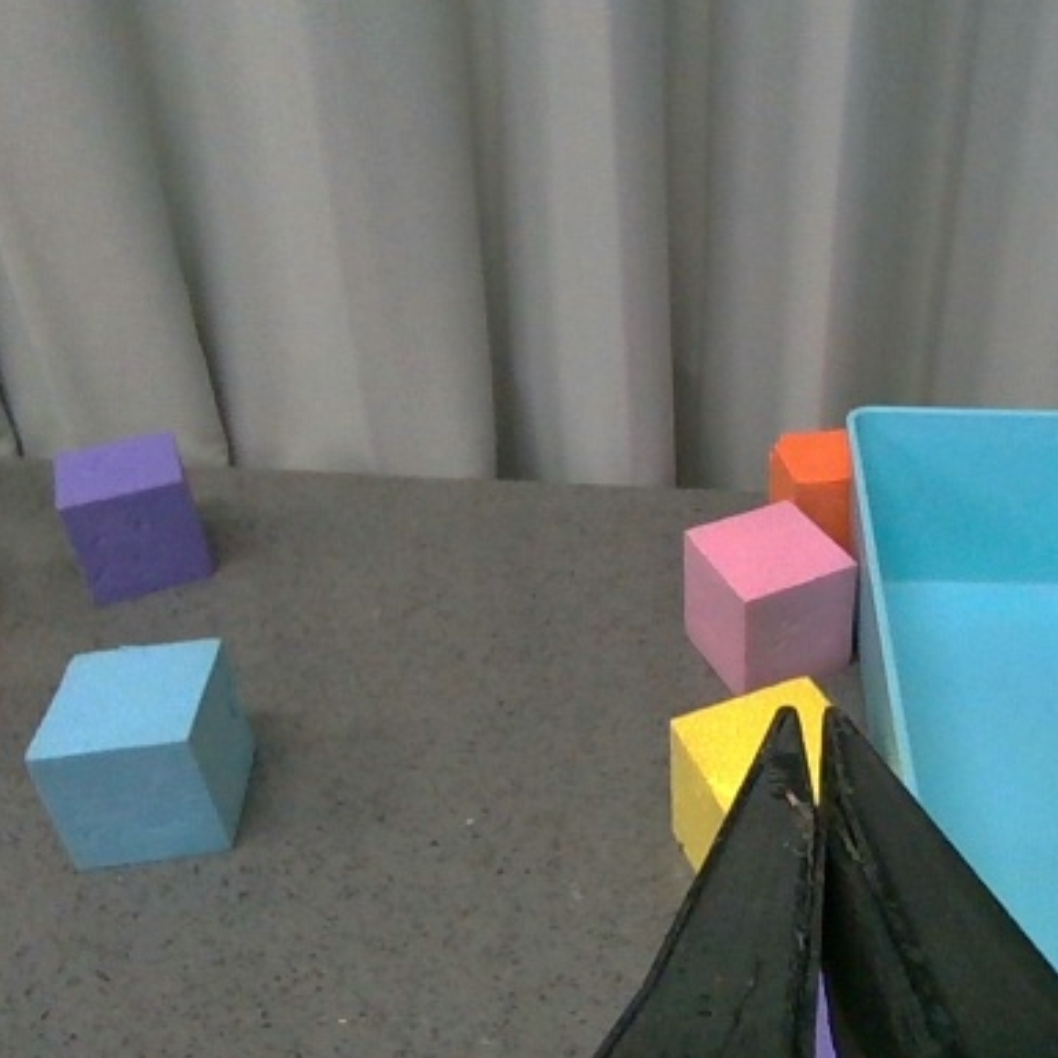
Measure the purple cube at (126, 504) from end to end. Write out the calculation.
Physical size ≈ 8.4 cm
Opposite edges: (109, 442), (151, 590)
Size in pixels = √((151 - 109)² + (590 - 442)²) = 154 px
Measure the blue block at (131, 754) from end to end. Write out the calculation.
Physical size ≈ 8.3 cm
Opposite edges: (27, 770), (250, 738)
Size in pixels = √((250 - 27)² + (770 - 738)²) = 225 px
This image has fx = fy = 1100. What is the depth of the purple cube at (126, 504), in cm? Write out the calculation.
Depth = focal length × physical size / size in pixels = 1100 × 8.4 / 154 = 60.0 cm
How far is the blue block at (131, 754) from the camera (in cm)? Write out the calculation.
Depth = focal length × physical size / size in pixels = 1100 × 8.3 / 225 = 40.6 cm
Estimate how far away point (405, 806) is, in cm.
45.4
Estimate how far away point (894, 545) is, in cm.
57.9
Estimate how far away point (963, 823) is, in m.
0.445
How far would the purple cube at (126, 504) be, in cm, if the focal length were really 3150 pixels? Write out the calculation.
Depth = focal length × physical size / size in pixels = 3150 × 8.4 / 154 = 171.8 cm
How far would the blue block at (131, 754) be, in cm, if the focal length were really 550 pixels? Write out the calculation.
Depth = focal length × physical size / size in pixels = 550 × 8.3 / 225 = 20.3 cm
